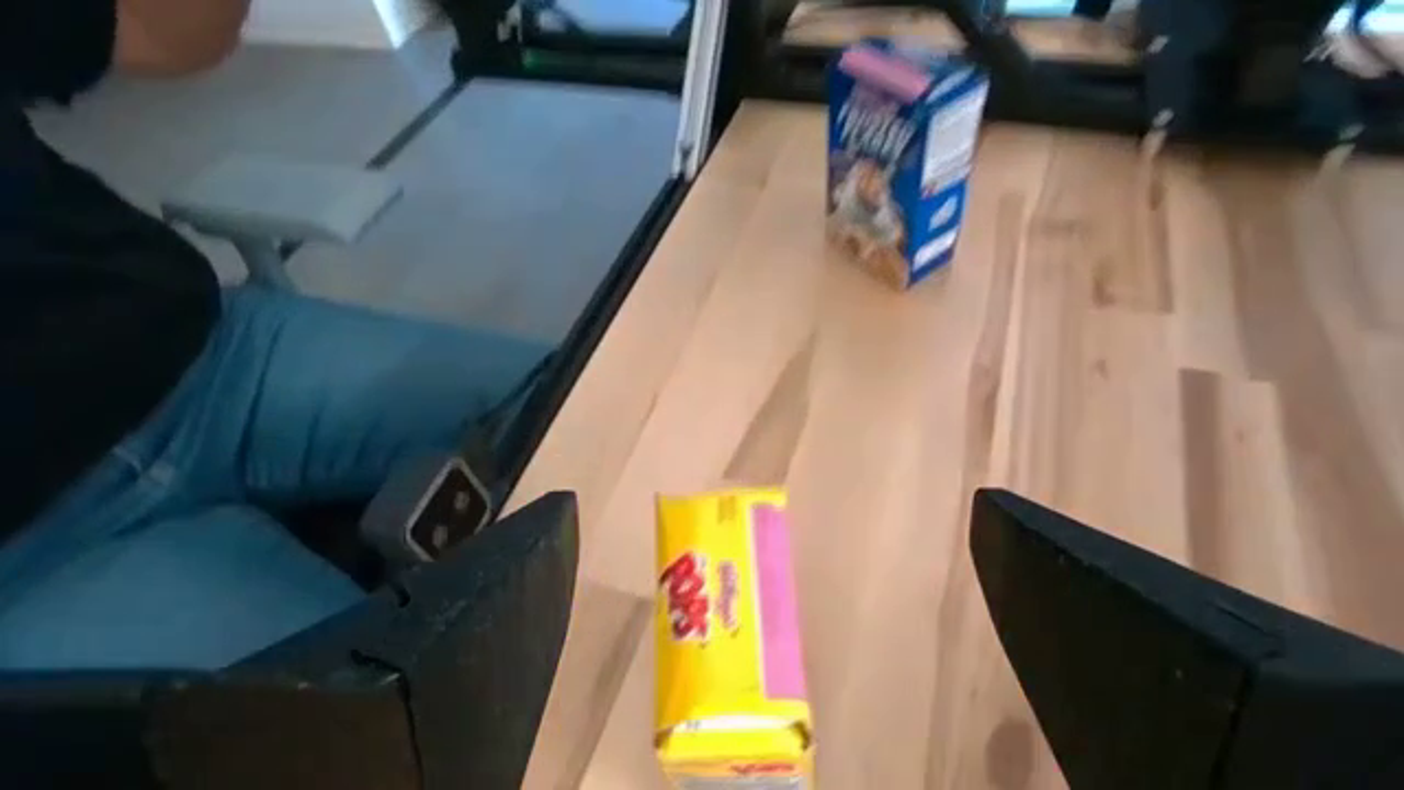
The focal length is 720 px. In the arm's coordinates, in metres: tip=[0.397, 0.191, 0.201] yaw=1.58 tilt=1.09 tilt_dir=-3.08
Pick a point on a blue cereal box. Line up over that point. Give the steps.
Blue cereal box: at (909, 91)
Spot straight below the gripper: (799, 710)
Offset right in the picture ~ 0.077 m
Offset up in the picture ~ 0.285 m
Picture right, in the arm's axes = (cos(yaw), sin(yaw)) = (cos(1.58), sin(1.58)) = (-0.009, 1.000)
Picture up, in the arm's axes = (-sin(yaw), cos(yaw)) = (-1.000, -0.009)
Move = offset right * picture right + offset up * picture up = 0.077 * (-0.009, 1.000) + 0.285 * (-1.000, -0.009) = (-0.286, 0.074) m
New position = tip + move = (0.397, 0.191) + (-0.286, 0.074) = (0.111, 0.265) m
Length of the move = sqrt((-0.286)**2 + 0.074**2) = 0.295 m
Lined up before the move (within 0.02 m)? 0.295 >= 0.02, so no
